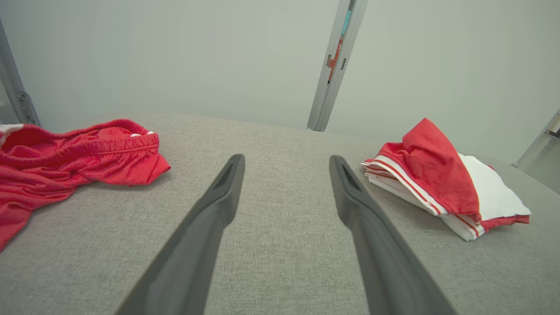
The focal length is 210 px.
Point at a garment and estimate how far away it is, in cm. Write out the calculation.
Pixel: (436, 177)
Endpoints: (389, 143), (497, 226)
Size in the image = √((497 - 389)² + (226 - 143)²) = 136 px
Real size ≈ 17.0 cm
Distance from the camera = focal length × real size / size in the image = 210 × 17.0 / 136 = 26.2 cm
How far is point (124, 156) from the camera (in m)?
0.235
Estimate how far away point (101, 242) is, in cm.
18.6
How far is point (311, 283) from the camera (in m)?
0.190
